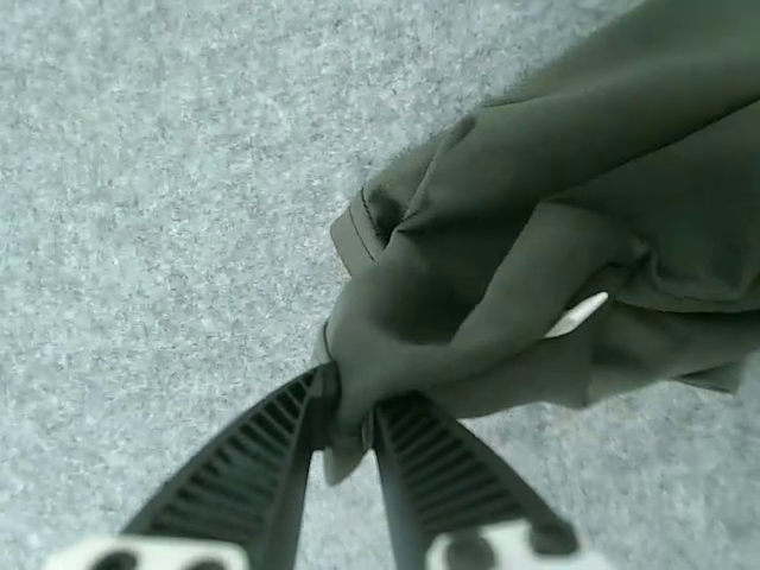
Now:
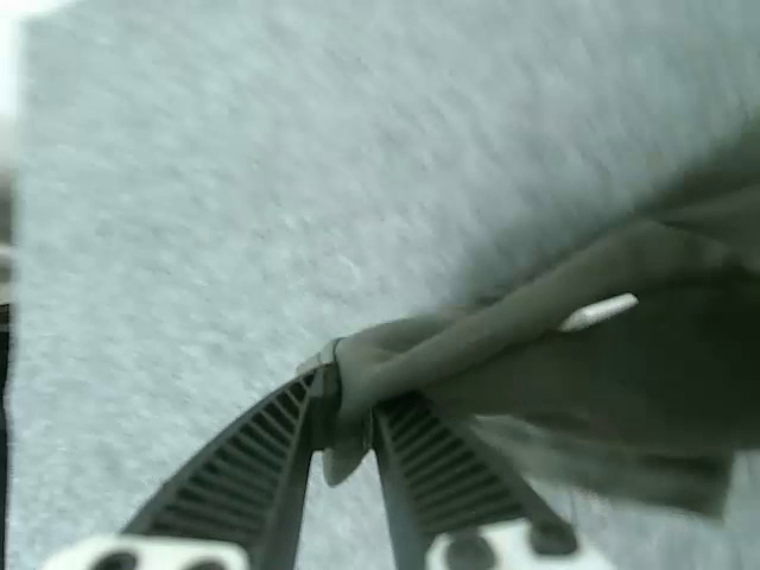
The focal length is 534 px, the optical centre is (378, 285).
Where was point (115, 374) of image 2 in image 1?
out of view
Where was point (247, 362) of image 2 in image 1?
[151, 238]
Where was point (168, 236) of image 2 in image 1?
[29, 77]
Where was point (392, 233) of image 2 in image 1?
[329, 55]
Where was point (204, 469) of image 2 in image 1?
on the gripper
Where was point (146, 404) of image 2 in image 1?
[31, 296]
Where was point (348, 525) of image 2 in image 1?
hidden
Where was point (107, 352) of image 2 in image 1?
out of view
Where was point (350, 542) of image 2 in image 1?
hidden
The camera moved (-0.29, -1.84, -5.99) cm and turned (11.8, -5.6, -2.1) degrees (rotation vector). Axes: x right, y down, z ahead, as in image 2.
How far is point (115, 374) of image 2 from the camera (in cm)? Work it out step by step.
In image 1: out of view, so can't triangulate
Depth by eye ≈ 35.9 cm
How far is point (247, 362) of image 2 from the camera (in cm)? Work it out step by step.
In image 1: (151, 238)
Lens distortion: small
With the camera's turn undone = (151, 238) rotated by (-11.8, 5.6, 2.1) degrees = (210, 341)
Shift in x = 210 − 247 = -37 px
Pixels from centre = 210 − 378 = -168 px
Depth = (focal length × move right − pixels from centre × move ahead) ÷ shift = (534 × (-0.29) − (-168) × (-5.99)) ÷ (-37) = (-154.86 − 1006.32) ÷ (-37) = -1161.18 ÷ (-37) = 31.4 cm
